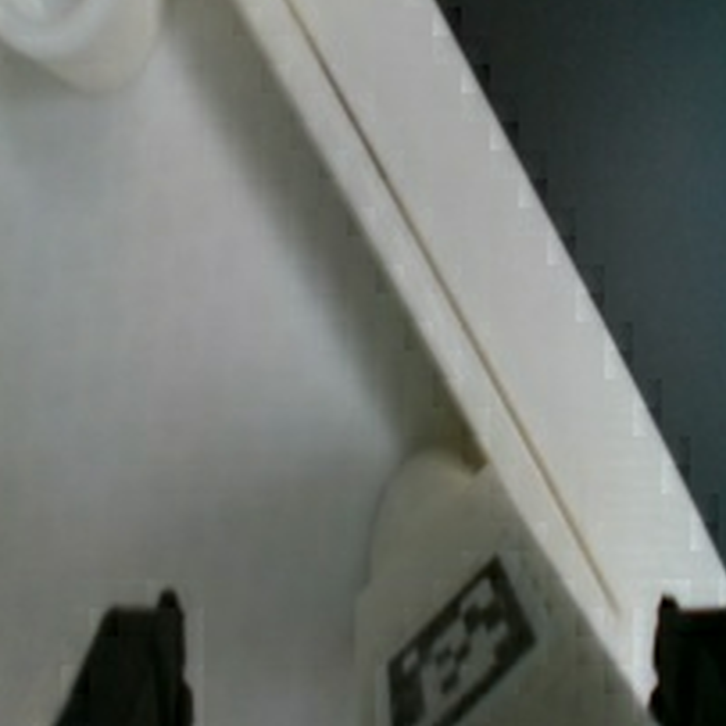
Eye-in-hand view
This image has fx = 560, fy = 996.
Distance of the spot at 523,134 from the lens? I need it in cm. 14.1 centimeters
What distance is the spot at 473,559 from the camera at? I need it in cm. 9.0 centimeters
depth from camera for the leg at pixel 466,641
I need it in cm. 7.7 centimeters
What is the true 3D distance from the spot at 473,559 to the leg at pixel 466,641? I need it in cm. 1.3 centimeters
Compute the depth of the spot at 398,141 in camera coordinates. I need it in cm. 11.0 centimeters
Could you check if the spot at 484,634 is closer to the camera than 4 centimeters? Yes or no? no
